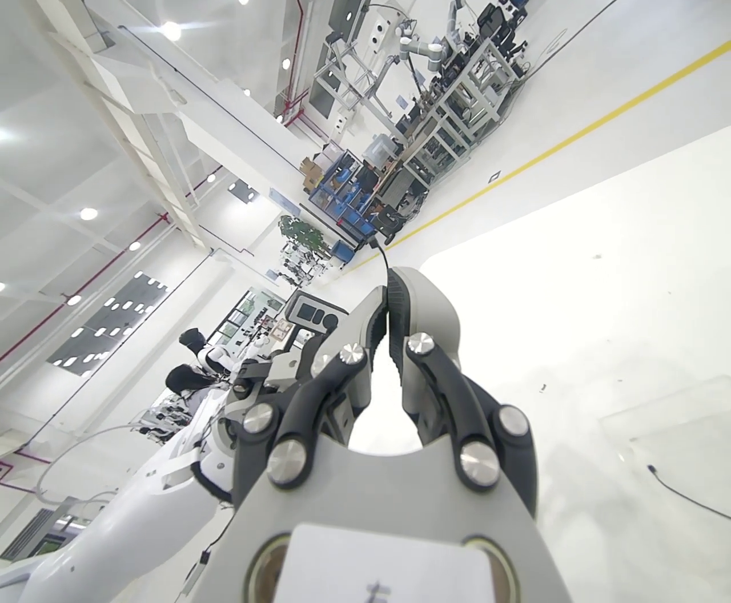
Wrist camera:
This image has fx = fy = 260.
What distance is pixel x=262, y=63 from the camera at (centimetres)?
500
Find which of pixel x=97, y=175 and pixel x=195, y=173 lies farther from the camera.
pixel x=195, y=173
From where the camera sits, does pixel x=278, y=156 lie nearer than pixel x=686, y=182? Answer yes or no.
no
What's nearer the camera in this picture, pixel x=137, y=60 or pixel x=536, y=159?
pixel x=536, y=159
how far between pixel x=536, y=159 and pixel x=278, y=156
Give it in centimetres.
377
